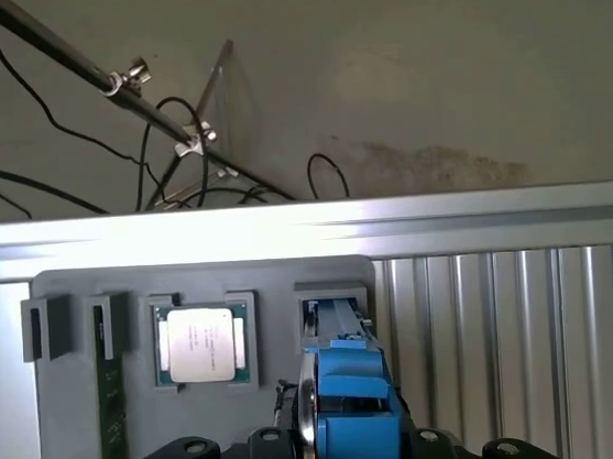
**how far away is the spot at pixel (418, 182) from the camera in this shot
[meters] Leave out the unit.**
1.097

**How far into the scene is the disk at (350, 412), counting from the camera, in meters? Leave out the unit.**
0.101

**Depth of the spot at pixel (577, 258) from the viewer, in meters? Leave out the unit.**
0.263

**What's the range from the camera to the spot at pixel (208, 421), in meters? Leave out the unit.**
0.258

**Tell me how far into the scene the holder at (262, 284) sits, measured from the camera. [meters] Leave out the unit.**
0.259

